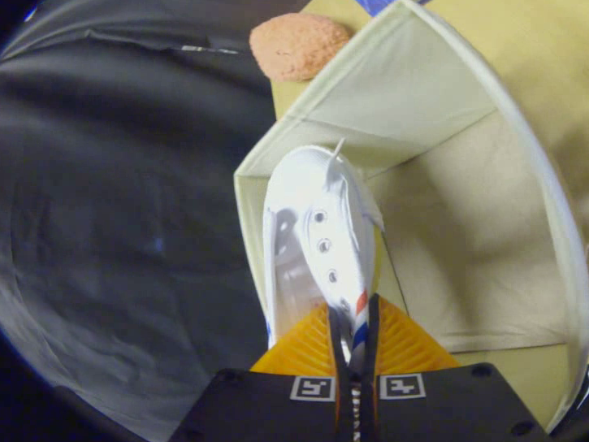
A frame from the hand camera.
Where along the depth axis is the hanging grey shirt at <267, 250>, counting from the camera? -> I don't see the hanging grey shirt anywhere in the frame.
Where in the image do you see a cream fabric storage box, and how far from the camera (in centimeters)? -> <478, 240>, 21.0 centimetres
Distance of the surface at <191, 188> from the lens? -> The surface at <191, 188> sits about 53.6 centimetres away.
